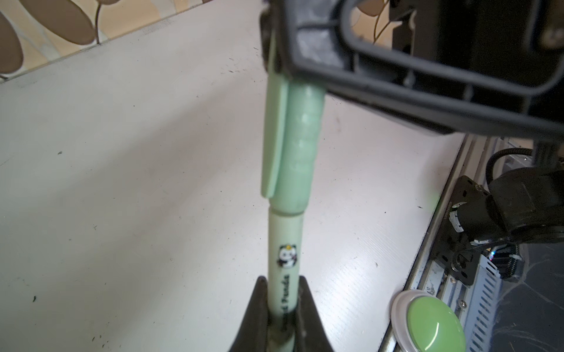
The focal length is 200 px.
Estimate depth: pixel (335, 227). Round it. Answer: Approx. 13 in
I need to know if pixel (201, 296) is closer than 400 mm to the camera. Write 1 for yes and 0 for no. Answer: 1
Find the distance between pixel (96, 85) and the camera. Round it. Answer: Approx. 14 in
